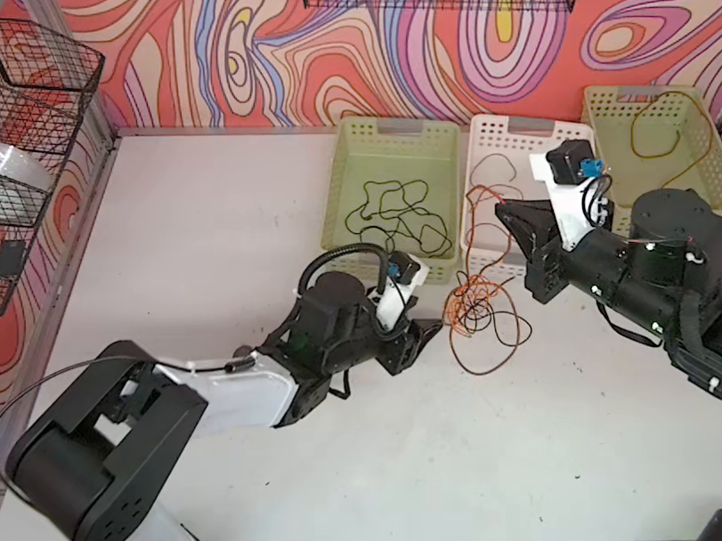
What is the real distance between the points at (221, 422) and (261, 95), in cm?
76.7
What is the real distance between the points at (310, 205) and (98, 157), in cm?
45.4
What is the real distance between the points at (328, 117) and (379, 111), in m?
0.100
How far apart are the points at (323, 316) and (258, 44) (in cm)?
61.7
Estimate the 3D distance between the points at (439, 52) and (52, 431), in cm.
87.8
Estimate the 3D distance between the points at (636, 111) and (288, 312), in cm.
82.6
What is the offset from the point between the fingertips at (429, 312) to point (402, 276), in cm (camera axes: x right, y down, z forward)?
-3.8, -6.4, -11.6
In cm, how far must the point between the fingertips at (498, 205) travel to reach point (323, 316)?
21.8
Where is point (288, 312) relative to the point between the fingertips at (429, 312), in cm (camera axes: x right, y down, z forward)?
-16.8, -2.7, -14.9
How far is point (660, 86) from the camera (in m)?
1.225
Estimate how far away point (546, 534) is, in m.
0.798
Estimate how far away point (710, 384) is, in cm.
48.5
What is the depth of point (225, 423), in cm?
57.6
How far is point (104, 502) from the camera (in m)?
0.438
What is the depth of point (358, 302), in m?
0.714
